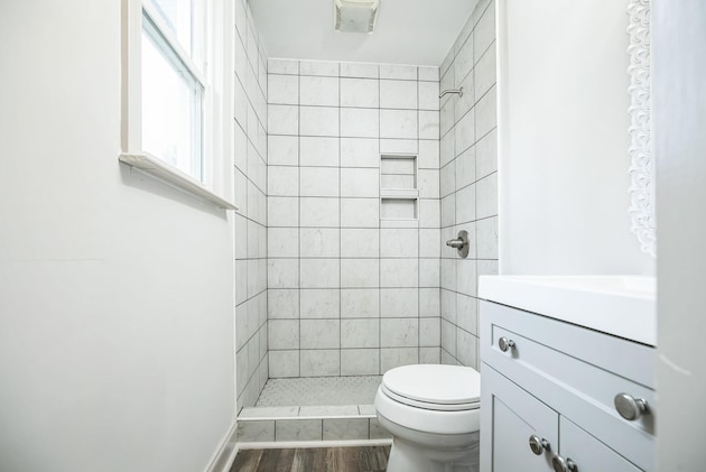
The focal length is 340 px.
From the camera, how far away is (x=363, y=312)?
7.69ft

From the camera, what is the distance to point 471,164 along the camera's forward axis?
187 centimetres

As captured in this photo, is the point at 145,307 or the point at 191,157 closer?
the point at 145,307

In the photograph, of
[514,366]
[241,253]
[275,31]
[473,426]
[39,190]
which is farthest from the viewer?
[275,31]

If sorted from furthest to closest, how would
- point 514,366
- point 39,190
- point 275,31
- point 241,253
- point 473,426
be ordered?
point 275,31, point 241,253, point 473,426, point 514,366, point 39,190

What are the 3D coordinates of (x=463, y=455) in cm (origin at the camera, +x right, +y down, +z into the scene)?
(37, 74, 115)

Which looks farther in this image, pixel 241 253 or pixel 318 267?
pixel 318 267

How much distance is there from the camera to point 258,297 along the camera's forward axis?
2.01m

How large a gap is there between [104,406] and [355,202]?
184cm

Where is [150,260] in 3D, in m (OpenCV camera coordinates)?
(-0.50, 0.06, 0.85)

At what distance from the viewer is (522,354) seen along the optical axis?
0.74m

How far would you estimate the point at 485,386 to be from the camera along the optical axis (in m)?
0.90

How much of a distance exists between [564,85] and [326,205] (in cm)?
150

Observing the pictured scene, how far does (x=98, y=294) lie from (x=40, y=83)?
1.21 ft

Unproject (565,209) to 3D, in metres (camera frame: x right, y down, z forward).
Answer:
(0.74, -0.09, 1.19)

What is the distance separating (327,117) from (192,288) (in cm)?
163

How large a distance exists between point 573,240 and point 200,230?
125 centimetres

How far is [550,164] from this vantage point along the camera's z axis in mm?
1277

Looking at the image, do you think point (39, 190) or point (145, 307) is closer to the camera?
point (39, 190)

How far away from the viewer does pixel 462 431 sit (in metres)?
1.09

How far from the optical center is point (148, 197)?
2.74 ft

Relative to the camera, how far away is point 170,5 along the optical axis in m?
1.15

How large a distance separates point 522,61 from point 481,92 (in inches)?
12.8
